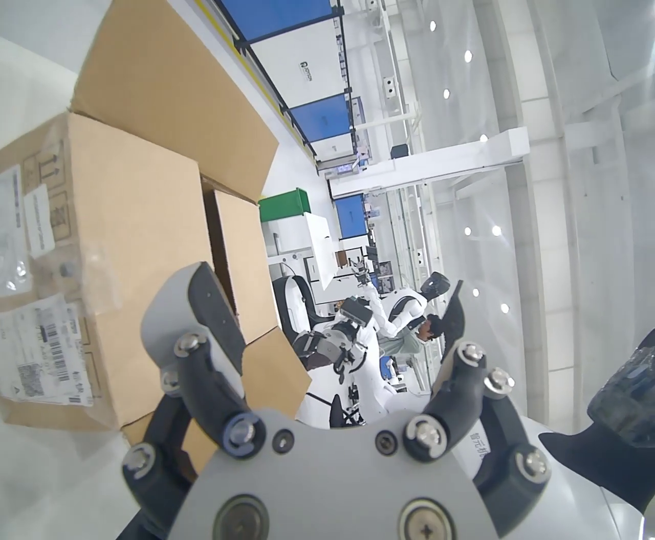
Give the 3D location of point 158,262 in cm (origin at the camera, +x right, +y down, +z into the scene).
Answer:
(-15.9, -0.7, 21.5)

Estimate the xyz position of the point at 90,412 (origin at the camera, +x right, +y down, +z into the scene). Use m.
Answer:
(-0.172, 0.100, 0.158)

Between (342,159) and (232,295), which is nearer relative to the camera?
(232,295)

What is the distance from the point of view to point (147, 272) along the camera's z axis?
0.202 metres

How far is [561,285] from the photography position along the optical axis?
167.28 inches

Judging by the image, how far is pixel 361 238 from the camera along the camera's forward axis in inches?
258.63

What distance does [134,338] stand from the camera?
181mm

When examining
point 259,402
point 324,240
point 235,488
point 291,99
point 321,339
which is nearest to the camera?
point 235,488

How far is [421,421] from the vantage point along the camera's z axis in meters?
0.058

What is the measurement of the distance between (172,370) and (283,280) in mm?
1995

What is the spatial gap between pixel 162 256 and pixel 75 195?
0.078 meters

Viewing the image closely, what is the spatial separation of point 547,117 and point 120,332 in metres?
5.685

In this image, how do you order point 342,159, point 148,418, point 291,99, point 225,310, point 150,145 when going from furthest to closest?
point 342,159, point 291,99, point 150,145, point 148,418, point 225,310

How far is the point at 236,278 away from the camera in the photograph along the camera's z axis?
34.7 cm

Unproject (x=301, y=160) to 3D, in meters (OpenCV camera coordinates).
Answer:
(-0.607, -2.024, 4.466)

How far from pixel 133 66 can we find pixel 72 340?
219 millimetres

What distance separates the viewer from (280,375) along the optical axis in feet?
1.230

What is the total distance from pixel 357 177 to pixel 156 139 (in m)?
6.189

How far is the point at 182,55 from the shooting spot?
216 mm

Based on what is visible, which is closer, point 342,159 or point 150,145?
point 150,145

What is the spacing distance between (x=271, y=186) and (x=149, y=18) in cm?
290.1

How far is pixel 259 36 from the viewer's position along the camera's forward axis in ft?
7.706

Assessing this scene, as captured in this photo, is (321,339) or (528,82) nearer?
(321,339)
